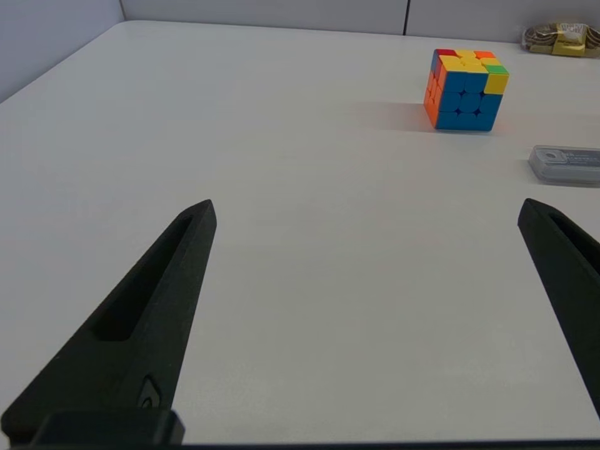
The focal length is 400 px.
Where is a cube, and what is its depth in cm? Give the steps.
Pixel: (468, 77)
Endpoints: (462, 129), (470, 50)
Size in pixels = √((470 - 462)² + (129 - 50)²) = 79 px
Actual size ≈ 7.3 cm
Depth = focal length × actual size / size in pixels = 400 × 7.3 / 79 = 37.0 cm
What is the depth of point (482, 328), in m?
0.214
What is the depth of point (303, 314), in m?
0.215
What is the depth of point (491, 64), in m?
0.357
